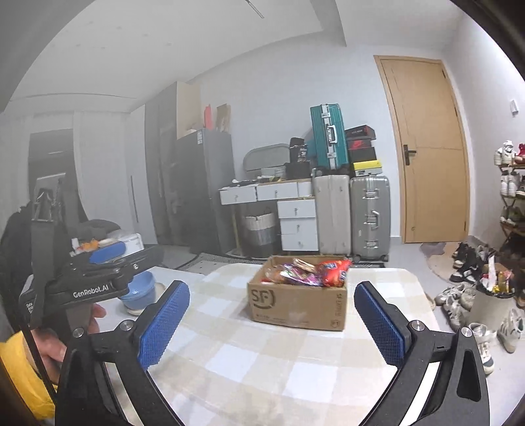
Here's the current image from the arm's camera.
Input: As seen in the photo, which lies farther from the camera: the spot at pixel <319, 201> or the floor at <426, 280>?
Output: spot at pixel <319, 201>
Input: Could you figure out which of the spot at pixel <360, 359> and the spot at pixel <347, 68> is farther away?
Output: spot at pixel <347, 68>
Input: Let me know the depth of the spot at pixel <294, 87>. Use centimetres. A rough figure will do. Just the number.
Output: 196
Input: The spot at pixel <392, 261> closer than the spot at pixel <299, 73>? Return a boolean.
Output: true
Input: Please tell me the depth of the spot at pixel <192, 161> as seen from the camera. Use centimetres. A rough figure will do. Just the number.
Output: 212
